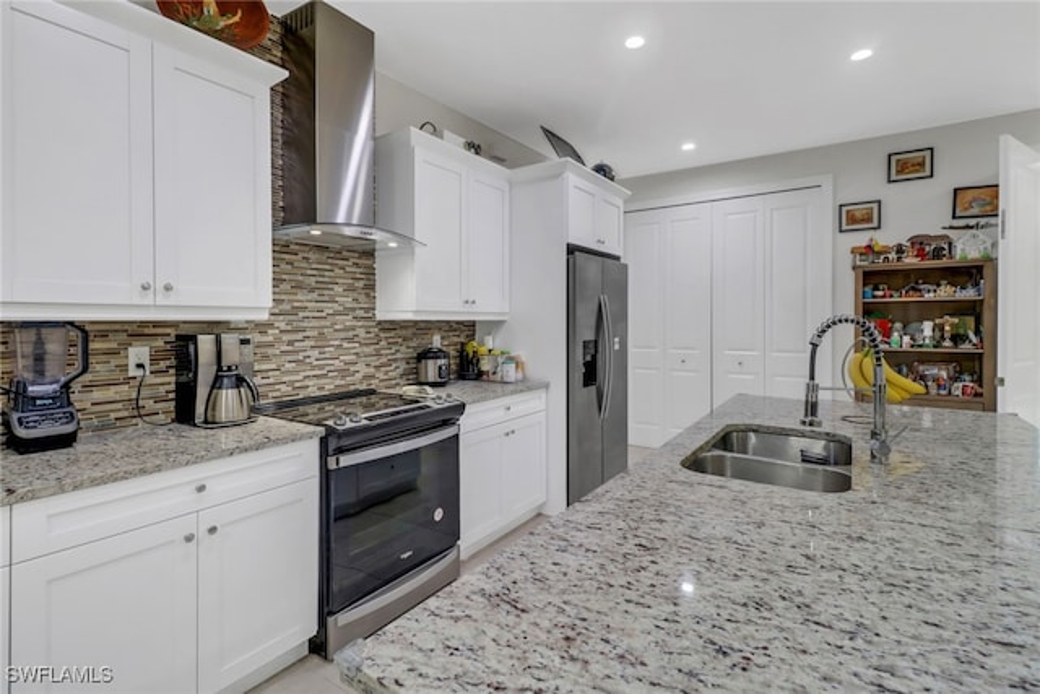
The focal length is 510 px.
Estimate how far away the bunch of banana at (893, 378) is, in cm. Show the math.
Opposite edges: (852, 352), (916, 396)
True span ≈ 32.5 cm
Span in pixels = √((916 - 852)² + (396 - 352)²) = 78 px
Distance from the camera = focal length × true span / span in pixels = 510 × 32.5 / 78 = 212.5 cm
